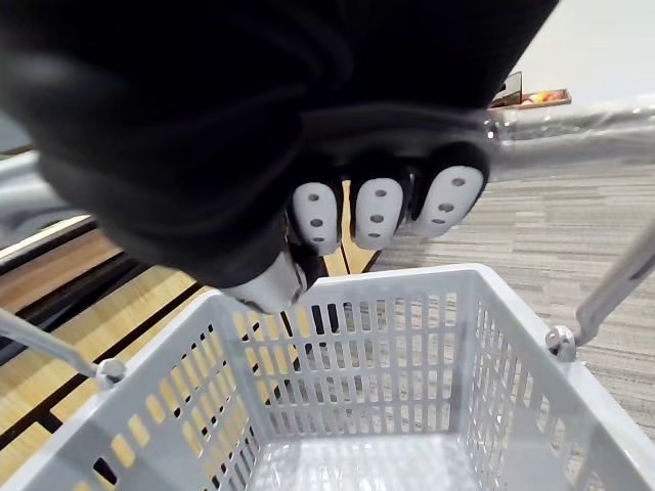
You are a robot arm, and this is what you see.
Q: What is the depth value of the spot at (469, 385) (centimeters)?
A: Roughly 28.7 cm.
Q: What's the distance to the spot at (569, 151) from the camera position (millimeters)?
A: It's about 69 mm away.
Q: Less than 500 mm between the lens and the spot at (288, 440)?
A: Yes.
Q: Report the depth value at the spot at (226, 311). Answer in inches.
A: I'd estimate 11.6 in.
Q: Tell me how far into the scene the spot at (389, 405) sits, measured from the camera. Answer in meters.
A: Maybe 0.322 m.
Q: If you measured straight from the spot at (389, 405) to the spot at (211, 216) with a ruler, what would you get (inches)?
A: Approximately 12.7 in.
